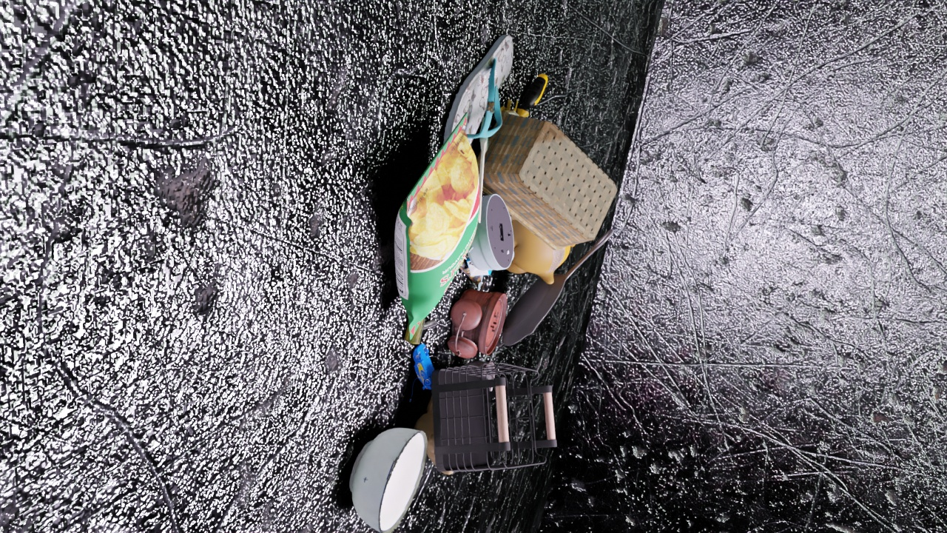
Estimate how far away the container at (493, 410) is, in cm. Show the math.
Edges: (431, 414), (554, 414)
True size across the view ≈ 20.5 cm
Apparent size = 554 - 431 = 123 px
Focal length ≈ 680 px
Depth = focal length × true size / apparent size = 680 × 20.5 / 123 = 113.3 cm
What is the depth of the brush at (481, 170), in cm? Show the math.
Edges: (488, 113), (478, 221)
True size across the view ≈ 16.8 cm
Apparent size = √((488 - 478)² + (221 - 113)²) = 108 px
Depth = focal length × true size / apparent size = 680 × 16.8 / 108 = 105.8 cm
